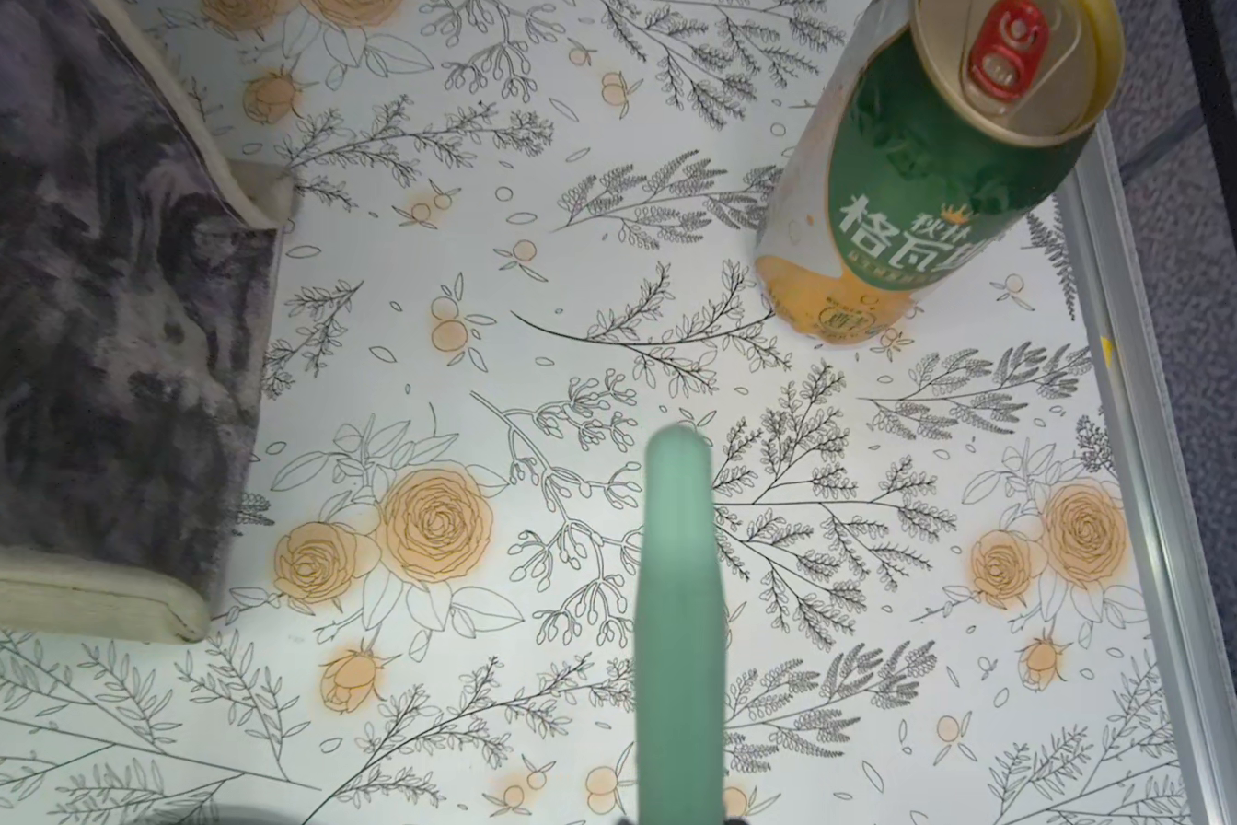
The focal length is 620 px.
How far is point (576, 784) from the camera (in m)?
0.220
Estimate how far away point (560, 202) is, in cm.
24.7
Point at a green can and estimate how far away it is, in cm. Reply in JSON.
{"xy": [978, 71], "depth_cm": 14.5}
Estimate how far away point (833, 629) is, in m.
0.241
